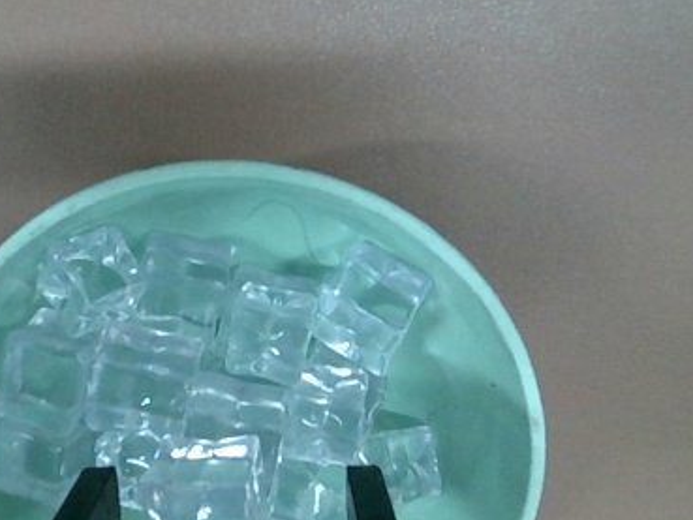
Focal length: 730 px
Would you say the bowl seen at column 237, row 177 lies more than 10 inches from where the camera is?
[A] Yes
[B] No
[B] No
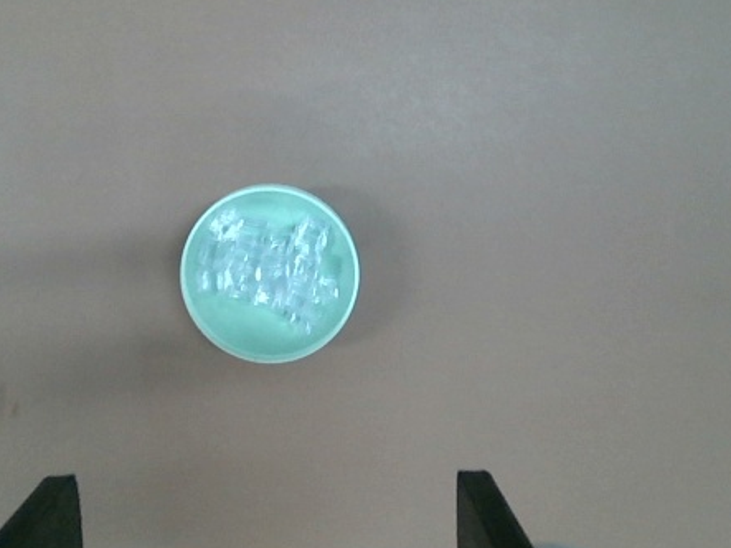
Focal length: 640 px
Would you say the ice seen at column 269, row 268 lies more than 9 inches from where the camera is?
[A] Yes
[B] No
[A] Yes
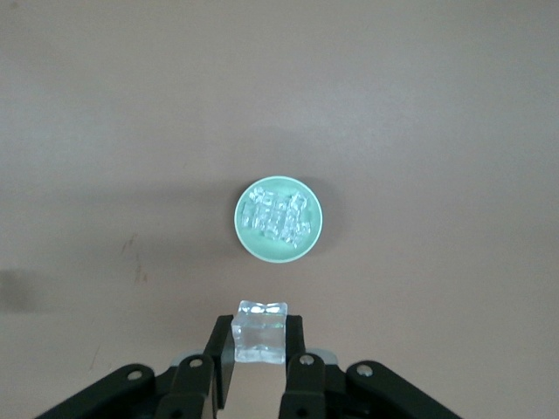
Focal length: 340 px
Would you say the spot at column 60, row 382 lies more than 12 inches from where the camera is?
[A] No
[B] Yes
[B] Yes
